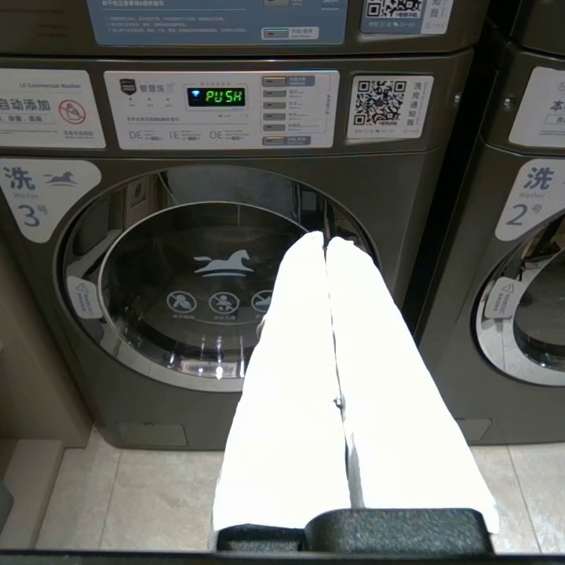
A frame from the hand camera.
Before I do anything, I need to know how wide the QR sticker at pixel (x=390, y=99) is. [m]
0.100
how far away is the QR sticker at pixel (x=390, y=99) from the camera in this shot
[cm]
65.5
